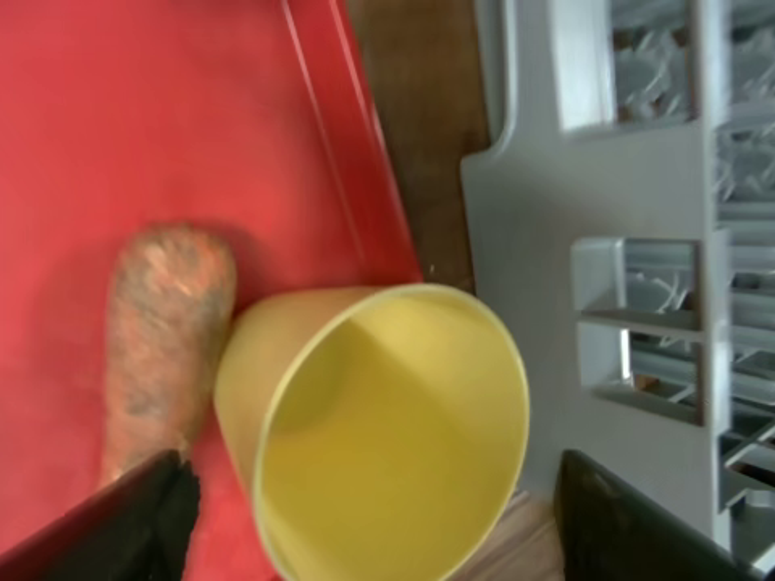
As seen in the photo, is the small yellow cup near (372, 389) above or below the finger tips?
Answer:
The small yellow cup near (372, 389) appears above the finger tips in the photo.
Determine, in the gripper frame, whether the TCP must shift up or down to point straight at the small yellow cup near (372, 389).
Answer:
Move down.
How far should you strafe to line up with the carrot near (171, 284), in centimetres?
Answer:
5.3 centimetres to the left or so.
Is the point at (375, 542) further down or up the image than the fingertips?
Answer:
The point at (375, 542) is further down in the image.
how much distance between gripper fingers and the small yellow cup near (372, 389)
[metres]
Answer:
About 0.088 metres straight-line.
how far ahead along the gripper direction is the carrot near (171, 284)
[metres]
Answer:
Around 0.054 metres to go.
